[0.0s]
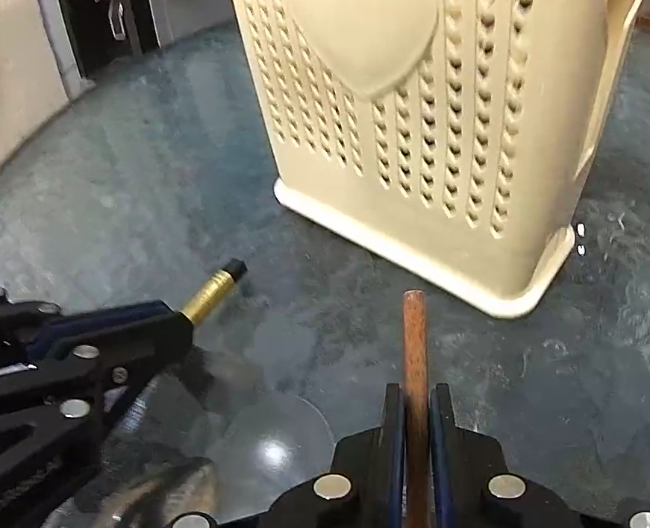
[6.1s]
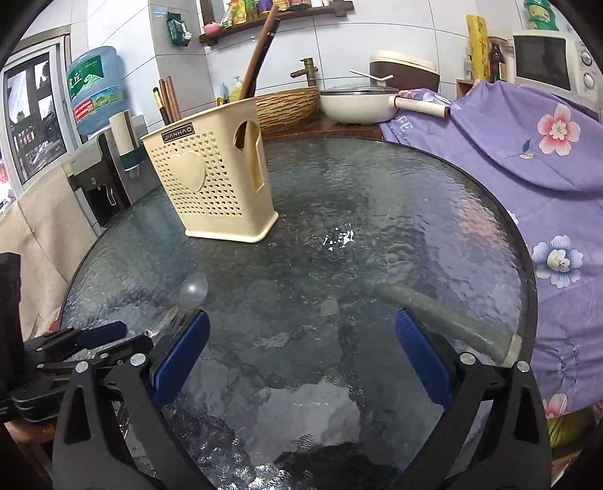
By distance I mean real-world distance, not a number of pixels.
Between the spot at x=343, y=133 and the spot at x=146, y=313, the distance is 0.687 meters.
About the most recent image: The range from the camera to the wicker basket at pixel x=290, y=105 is 0.689 meters.
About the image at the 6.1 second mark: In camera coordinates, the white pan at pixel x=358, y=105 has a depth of 0.610 meters.
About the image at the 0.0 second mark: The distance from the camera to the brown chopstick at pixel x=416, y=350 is 0.129 meters.
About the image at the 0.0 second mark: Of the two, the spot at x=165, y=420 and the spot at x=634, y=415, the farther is the spot at x=165, y=420.
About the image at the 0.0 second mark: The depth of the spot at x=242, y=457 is 0.140 meters.
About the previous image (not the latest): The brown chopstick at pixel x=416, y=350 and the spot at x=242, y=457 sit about 0.067 meters from each other.
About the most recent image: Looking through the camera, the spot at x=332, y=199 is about 0.323 meters away.
